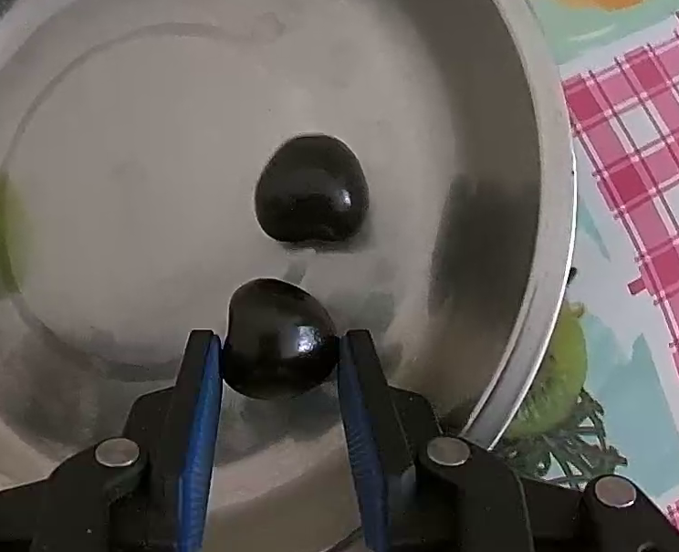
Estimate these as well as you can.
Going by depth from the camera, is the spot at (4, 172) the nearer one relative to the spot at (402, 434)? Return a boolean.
false

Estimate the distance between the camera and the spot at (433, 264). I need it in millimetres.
144 mm

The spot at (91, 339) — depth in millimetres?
156 mm

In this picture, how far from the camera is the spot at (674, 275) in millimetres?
137 mm

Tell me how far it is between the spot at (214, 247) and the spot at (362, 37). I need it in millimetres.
75 mm

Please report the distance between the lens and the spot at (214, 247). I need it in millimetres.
154 mm

